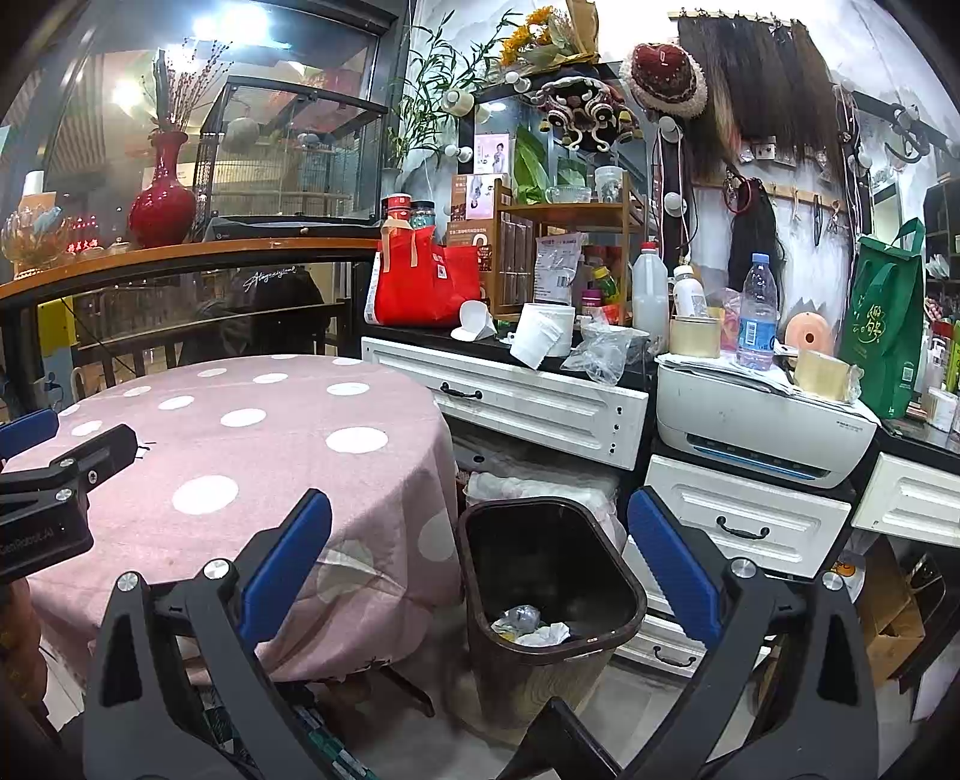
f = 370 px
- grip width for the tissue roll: 4.3 inches.
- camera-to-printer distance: 17.3 inches.
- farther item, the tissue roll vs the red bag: The red bag.
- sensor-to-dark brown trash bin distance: 24.2 inches.
